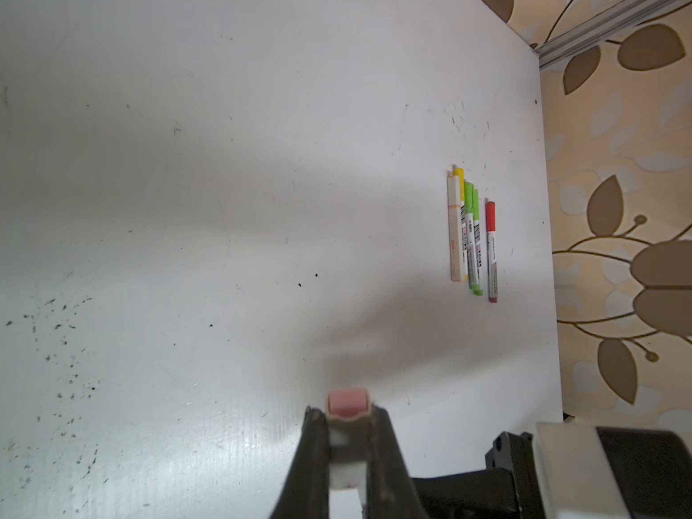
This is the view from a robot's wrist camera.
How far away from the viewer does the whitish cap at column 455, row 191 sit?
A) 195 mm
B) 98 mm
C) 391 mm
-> C)
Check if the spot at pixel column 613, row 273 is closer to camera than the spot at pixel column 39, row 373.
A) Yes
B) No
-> B)
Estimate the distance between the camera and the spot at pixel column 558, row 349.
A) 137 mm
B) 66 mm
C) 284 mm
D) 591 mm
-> D)
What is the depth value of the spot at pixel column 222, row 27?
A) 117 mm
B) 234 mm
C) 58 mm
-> B)
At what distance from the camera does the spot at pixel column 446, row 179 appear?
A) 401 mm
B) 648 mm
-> A)
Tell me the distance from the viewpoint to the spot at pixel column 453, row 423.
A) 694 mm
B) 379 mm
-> B)
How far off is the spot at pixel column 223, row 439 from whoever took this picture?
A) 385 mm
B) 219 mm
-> B)
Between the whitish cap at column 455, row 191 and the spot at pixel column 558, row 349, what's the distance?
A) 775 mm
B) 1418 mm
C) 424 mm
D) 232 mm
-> C)
